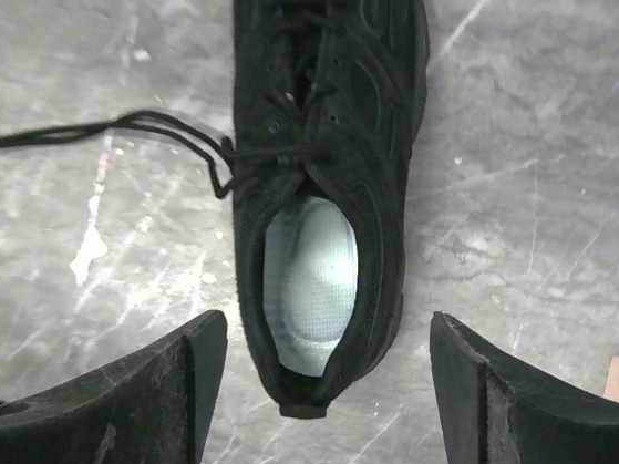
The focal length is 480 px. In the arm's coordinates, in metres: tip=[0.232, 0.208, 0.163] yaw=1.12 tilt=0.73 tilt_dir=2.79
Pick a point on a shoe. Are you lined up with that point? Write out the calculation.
Shoe: pixel (332, 54)
Spot straight below the gripper: (349, 279)
Gap right in the picture ≈ -0.007 m
Gap up in the picture ≈ 0.099 m
Picture right, in the arm's axes = (cos(yaw), sin(yaw)) = (cos(1.12), sin(1.12)) = (0.436, 0.900)
Picture up, in the arm's axes = (-sin(yaw), cos(yaw)) = (-0.900, 0.436)
Move = gap right * picture right + gap up * picture up = -0.007 * (0.436, 0.900) + 0.099 * (-0.900, 0.436) = (-0.092, 0.037) m
Goal = tip + move = (0.232, 0.208) + (-0.092, 0.037) = (0.140, 0.245) m
Distance to move = sqrt((-0.092)^2 + 0.037^2) = 0.099 m
Lined up (within 0.02 m)? 0.099 >= 0.02, so no
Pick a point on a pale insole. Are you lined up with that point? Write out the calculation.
Pale insole: pixel (309, 268)
Spot straight below the gripper: (349, 279)
Gap right in the picture ≈ -0.019 m
Gap up in the picture ≈ 0.005 m
Picture right, in the arm's axes = (cos(yaw), sin(yaw)) = (cos(1.12), sin(1.12)) = (0.436, 0.900)
Picture up, in the arm's axes = (-sin(yaw), cos(yaw)) = (-0.900, 0.436)
Move = gap right * picture right + gap up * picture up = -0.019 * (0.436, 0.900) + 0.005 * (-0.900, 0.436) = (-0.013, -0.015) m
Goal = tip + move = (0.232, 0.208) + (-0.013, -0.015) = (0.219, 0.193) m
Distance to move = sqrt((-0.013)^2 + (-0.015)^2) = 0.01985 m
Lined up (within 0.02 m)? 0.01985 < 0.02, so yes
